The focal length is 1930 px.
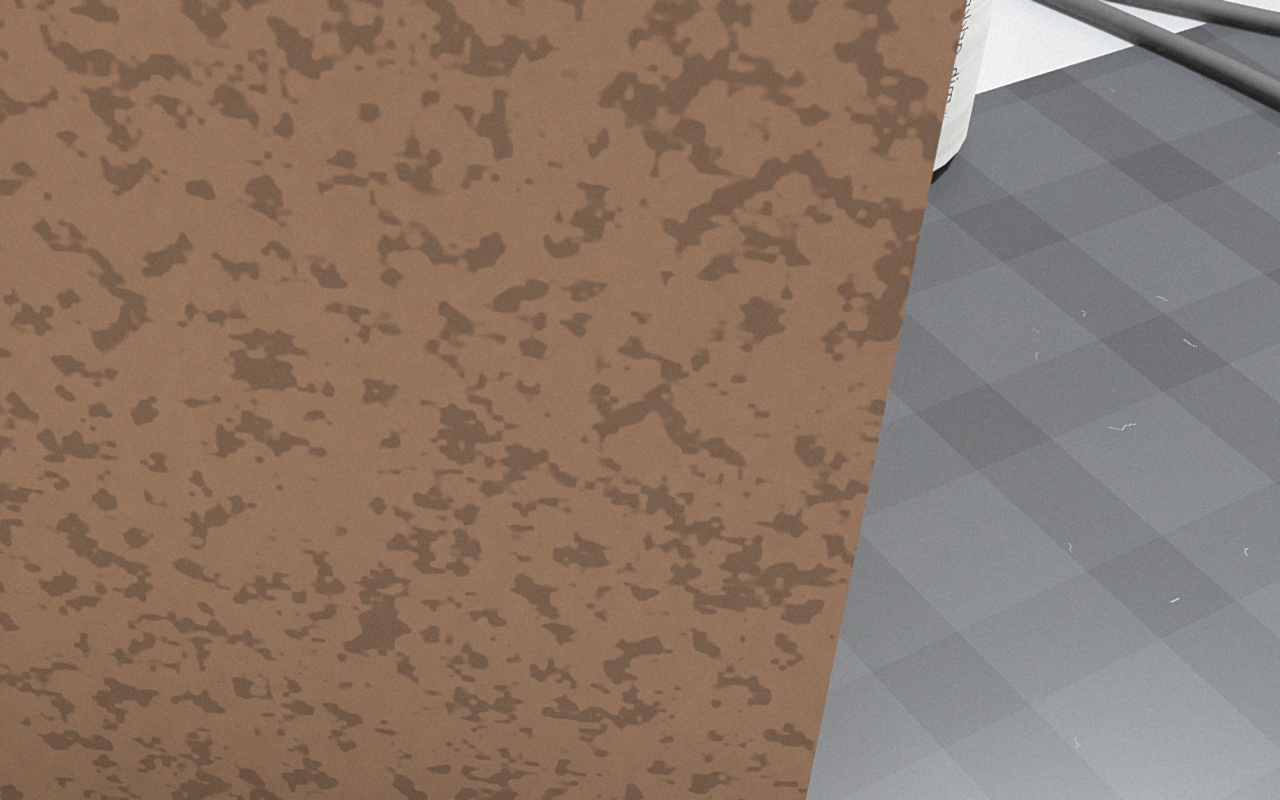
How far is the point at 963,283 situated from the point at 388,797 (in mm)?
268

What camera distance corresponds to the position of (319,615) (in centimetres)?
21.5

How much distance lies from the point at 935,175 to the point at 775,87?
34.3cm

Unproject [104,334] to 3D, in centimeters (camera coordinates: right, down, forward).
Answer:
(-5.3, -0.6, 19.1)

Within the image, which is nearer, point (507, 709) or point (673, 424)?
point (673, 424)

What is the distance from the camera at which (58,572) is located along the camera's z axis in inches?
8.39

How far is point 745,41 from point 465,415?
0.051m

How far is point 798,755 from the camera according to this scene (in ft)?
0.736

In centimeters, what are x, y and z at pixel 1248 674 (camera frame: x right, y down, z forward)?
(11.9, 5.4, 37.6)

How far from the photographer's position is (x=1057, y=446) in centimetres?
42.4

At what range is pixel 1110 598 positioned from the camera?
1.276ft

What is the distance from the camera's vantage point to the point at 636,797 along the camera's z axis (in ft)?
0.759

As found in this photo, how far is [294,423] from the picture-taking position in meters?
0.196

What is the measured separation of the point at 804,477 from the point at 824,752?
168 mm

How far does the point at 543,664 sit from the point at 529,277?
0.054m

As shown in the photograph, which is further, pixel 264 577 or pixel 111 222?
pixel 264 577

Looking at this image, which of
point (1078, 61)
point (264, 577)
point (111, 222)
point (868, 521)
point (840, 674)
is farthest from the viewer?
point (1078, 61)

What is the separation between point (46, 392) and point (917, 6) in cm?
9.6

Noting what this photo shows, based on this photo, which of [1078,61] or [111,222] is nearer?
[111,222]

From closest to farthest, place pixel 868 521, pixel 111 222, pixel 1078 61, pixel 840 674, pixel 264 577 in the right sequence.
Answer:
pixel 111 222
pixel 264 577
pixel 840 674
pixel 868 521
pixel 1078 61

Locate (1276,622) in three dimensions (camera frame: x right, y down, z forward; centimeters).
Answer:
(12.8, 4.5, 38.7)

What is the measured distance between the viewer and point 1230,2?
575mm

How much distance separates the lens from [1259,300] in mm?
471
